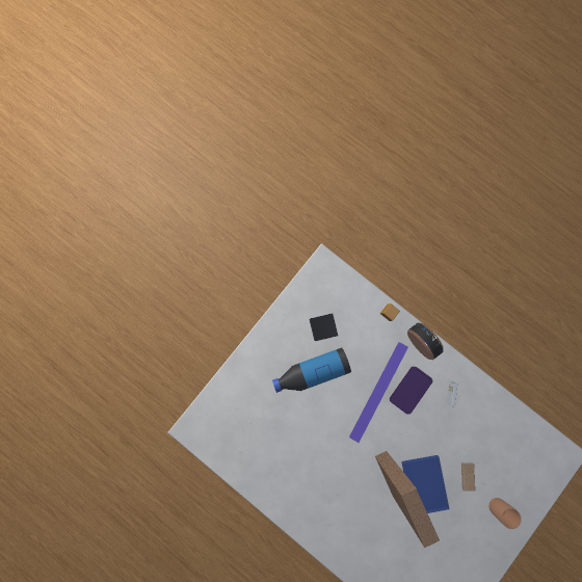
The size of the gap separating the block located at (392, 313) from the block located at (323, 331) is 0.12 metres.
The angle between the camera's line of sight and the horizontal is 84°.
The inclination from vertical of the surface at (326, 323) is 90°.
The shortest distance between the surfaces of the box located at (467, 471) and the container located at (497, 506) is 0.04 metres.
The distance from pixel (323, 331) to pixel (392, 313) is 0.17 metres.
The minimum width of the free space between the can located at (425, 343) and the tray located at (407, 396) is 0.03 metres.
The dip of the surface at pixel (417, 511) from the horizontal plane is 1°.
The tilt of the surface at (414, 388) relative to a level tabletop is 0°.
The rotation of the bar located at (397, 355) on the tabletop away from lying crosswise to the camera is 61°.
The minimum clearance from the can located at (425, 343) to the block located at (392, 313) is 0.04 metres.
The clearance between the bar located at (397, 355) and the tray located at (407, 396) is 0.02 metres.
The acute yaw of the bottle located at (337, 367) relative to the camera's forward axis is 67°.
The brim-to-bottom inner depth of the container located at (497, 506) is 0.05 metres.
